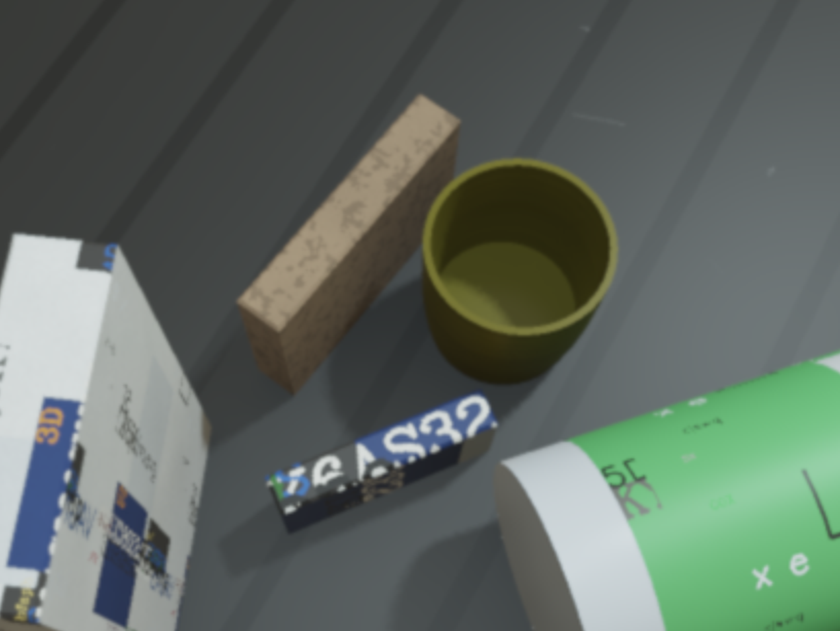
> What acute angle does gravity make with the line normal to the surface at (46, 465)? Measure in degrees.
About 0 degrees.
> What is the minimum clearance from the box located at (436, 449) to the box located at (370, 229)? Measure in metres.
About 0.02 m.
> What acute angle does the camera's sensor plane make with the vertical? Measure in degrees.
About 67 degrees.
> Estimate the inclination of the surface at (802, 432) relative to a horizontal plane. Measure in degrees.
About 22 degrees.
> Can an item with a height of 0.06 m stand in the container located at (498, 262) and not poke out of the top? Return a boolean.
False
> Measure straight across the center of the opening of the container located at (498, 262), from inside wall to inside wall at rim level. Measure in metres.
About 0.04 m.
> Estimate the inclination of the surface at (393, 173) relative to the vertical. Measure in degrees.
About 88 degrees.
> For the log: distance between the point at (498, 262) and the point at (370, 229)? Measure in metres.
About 0.05 m.
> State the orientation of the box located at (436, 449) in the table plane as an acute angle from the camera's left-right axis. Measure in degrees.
About 24 degrees.
